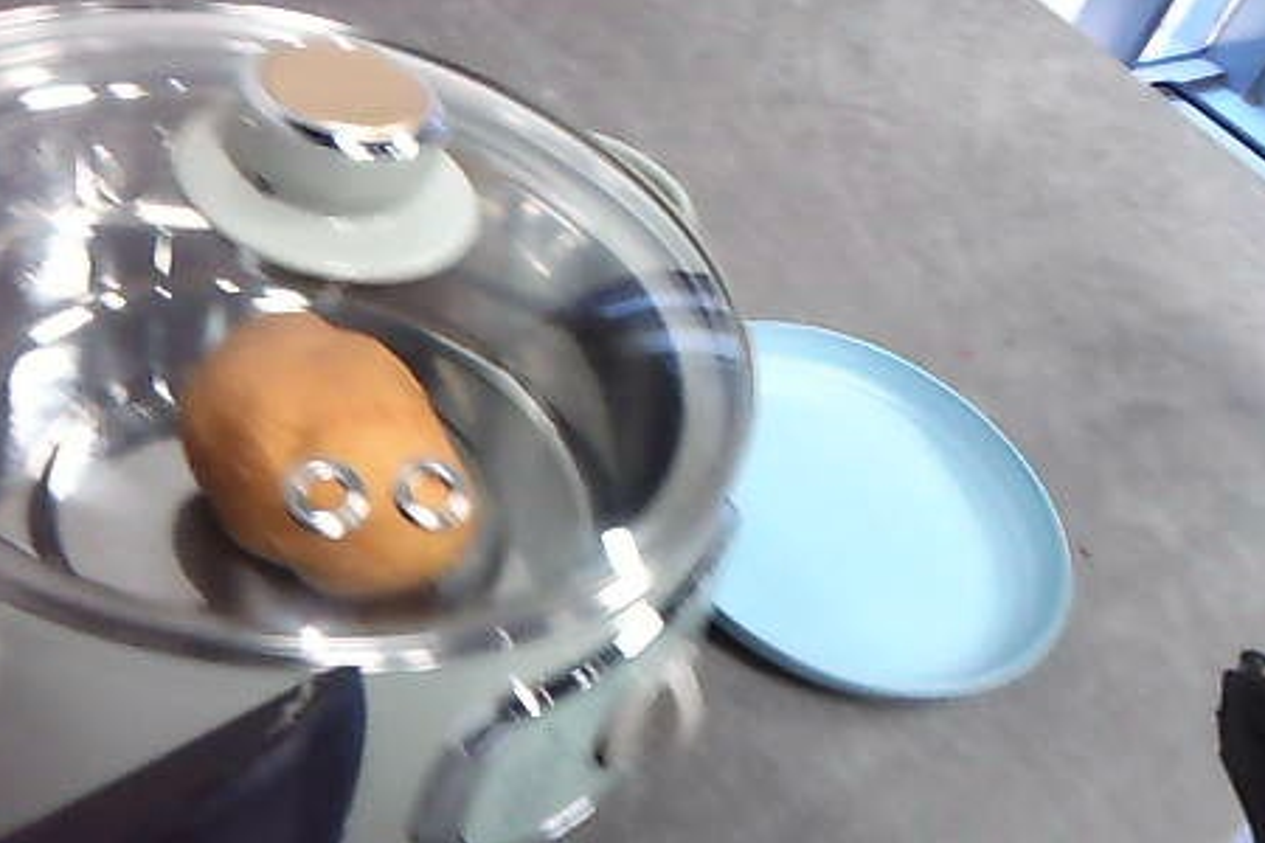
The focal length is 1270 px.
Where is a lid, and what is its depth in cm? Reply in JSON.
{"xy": [119, 181], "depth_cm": 37.6}
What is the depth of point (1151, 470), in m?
0.670
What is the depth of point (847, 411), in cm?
59.9
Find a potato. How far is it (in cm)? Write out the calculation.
Pixel: (293, 391)
Endpoints: (248, 321), (396, 592)
Apparent size = sqrt((396 - 248)^2 + (592 - 321)^2) = 309 px
Actual size: about 9.1 cm
Distance = focal length * actual size / apparent size = 1270 * 9.1 / 309 = 37.4 cm
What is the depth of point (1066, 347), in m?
0.726
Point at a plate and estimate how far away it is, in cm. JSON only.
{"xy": [900, 566], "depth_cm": 54.1}
